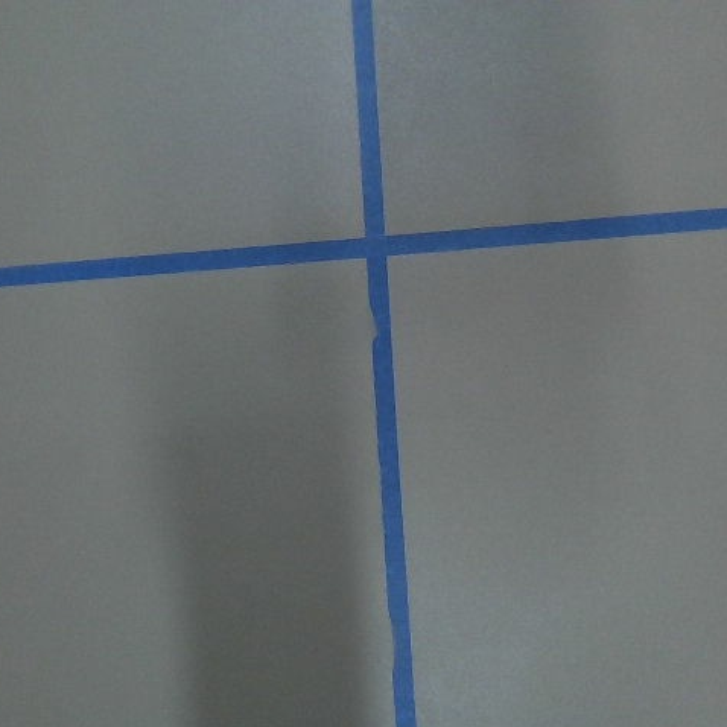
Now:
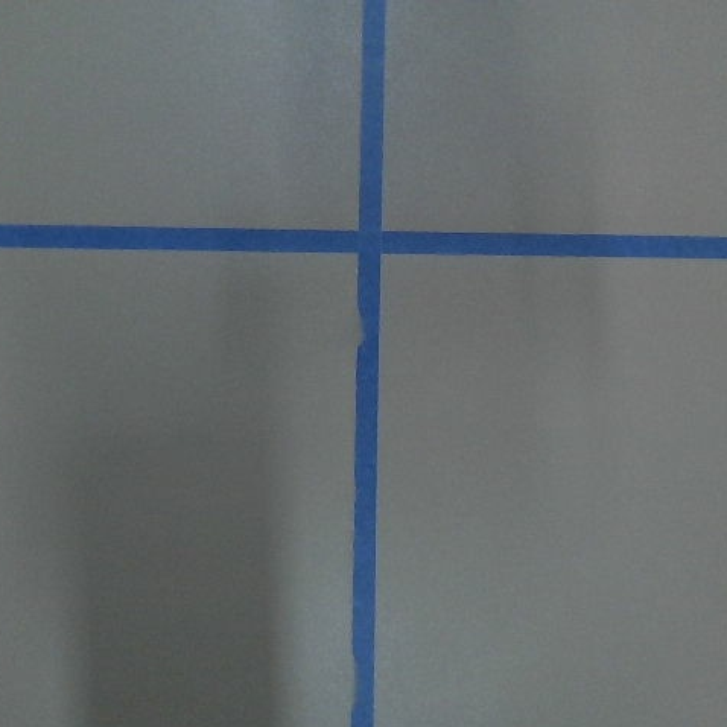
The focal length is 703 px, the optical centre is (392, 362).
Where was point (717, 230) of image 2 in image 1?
[699, 204]
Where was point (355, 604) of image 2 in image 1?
[388, 573]
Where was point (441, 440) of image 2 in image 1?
[454, 419]
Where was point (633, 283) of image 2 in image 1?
[622, 261]
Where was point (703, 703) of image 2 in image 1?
[724, 651]
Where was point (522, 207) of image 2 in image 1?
[512, 202]
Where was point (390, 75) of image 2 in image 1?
[382, 96]
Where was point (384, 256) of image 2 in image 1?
[389, 258]
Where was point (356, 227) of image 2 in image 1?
[362, 234]
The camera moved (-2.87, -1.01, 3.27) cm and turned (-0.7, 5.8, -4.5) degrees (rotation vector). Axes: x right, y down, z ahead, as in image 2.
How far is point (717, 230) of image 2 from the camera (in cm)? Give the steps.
In image 1: (699, 204)
Lens distortion: small
With the camera's turn undone = (699, 204) rotated by (0.7, -5.8, 4.5) degrees = (629, 222)
Parallax in x = 629 - 717 = -88 px
Pixels from centre = 629 - 392 = 237 px
Depth = (focal length * move right - pixels from centre * move ahead) / parallax = (703 * (-2.87) - 237 * 3.27) / (-88) = (-2017.61 - 774.99) / (-88) = -2792.6 / (-88) = 31.7 cm
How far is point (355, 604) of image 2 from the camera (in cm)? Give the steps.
In image 1: (388, 573)
Lens distortion: small
With the camera's turn undone = (388, 573) rotated by (0.7, -5.8, 4.5) degrees = (300, 561)
Parallax in x = 300 - 355 = -55 px
Pixels from centre = 300 - 392 = -92 px
Depth = (focal length * move right - pixels from centre * move ahead) / parallax = (703 * (-2.87) - (-92) * 3.27) / (-55) = (-2017.61 - (-300.84)) / (-55) = -1716.77 / (-55) = 31.2 cm
